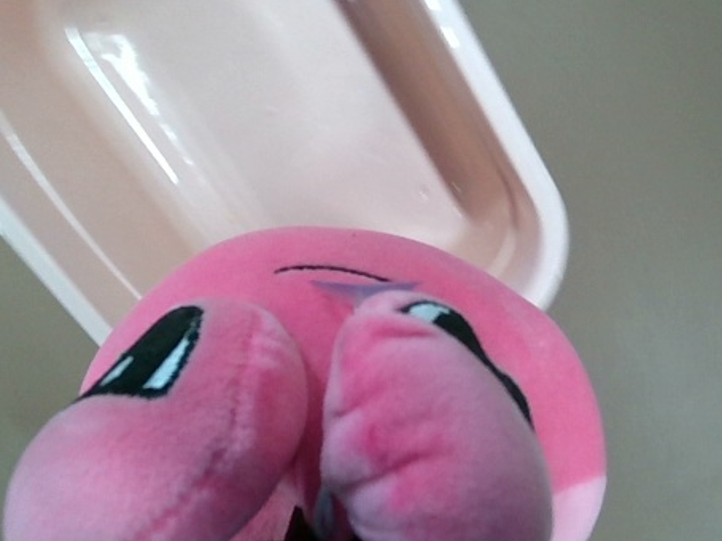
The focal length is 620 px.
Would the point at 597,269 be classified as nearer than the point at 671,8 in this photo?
No

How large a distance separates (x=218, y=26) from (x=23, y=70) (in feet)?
0.395

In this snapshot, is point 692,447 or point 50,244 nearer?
point 50,244

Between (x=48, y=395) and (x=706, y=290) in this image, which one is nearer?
(x=706, y=290)

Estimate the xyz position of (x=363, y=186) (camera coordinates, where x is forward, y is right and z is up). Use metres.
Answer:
(0.427, 0.002, 0.057)

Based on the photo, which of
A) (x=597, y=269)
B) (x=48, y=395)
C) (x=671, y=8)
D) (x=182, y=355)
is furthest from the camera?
(x=48, y=395)

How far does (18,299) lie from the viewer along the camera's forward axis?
47.0cm

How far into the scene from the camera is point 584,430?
6.79 inches

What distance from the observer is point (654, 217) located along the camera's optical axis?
0.439 meters

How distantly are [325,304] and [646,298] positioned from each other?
38.7 centimetres

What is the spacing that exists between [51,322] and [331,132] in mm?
259

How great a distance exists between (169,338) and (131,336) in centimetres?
4.5

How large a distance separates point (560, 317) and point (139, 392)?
1.343 feet

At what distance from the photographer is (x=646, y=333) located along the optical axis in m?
0.466

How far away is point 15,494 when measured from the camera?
0.312 feet

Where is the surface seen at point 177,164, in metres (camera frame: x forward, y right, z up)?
(0.425, -0.124, 0.071)

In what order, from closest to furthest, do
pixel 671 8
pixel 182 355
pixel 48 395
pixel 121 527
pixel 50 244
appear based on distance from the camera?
pixel 121 527
pixel 182 355
pixel 50 244
pixel 671 8
pixel 48 395

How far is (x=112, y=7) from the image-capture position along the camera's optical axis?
40.1cm

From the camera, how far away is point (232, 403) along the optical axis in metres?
0.101

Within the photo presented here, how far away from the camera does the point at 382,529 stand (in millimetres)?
95

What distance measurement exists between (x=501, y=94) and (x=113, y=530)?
0.249 m

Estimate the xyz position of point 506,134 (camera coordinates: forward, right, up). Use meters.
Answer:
(0.286, 0.068, 0.063)

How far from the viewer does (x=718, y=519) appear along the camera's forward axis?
0.516 meters
